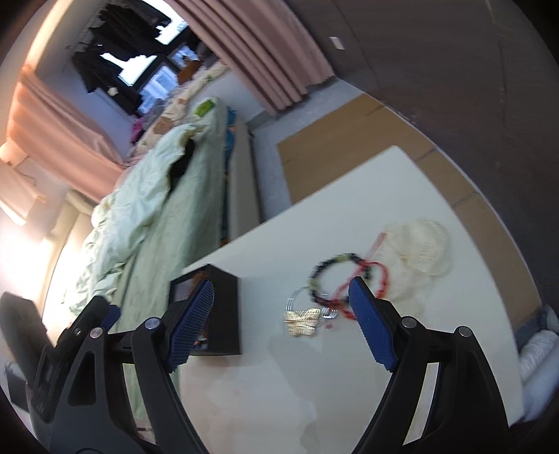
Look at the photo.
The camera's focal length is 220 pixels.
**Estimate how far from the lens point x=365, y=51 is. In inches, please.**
~26.8 inches.

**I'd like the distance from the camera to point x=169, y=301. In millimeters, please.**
~289 millimeters.

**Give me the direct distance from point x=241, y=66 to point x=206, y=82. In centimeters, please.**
~32.0 centimeters.

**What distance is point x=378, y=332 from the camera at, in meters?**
~0.072 meters.

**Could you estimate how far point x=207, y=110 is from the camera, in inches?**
~44.7 inches.

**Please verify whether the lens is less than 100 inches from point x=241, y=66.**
Yep.

